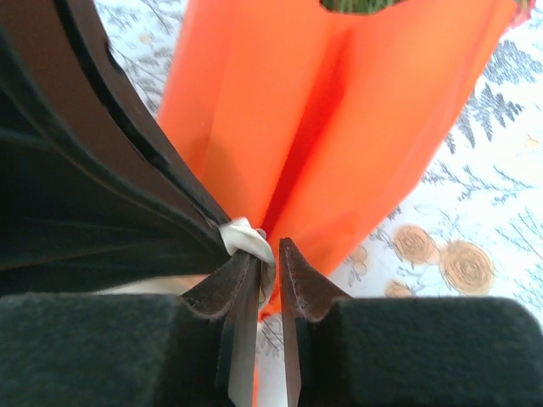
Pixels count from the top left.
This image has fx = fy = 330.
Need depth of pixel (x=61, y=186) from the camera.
about 7.8 centimetres
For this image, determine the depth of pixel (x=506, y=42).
about 31.6 centimetres
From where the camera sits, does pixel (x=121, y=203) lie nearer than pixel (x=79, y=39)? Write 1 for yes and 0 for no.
0
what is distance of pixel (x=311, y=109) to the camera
about 18.1 centimetres
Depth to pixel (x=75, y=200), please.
about 8.3 centimetres
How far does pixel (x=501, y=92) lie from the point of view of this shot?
about 29.4 centimetres
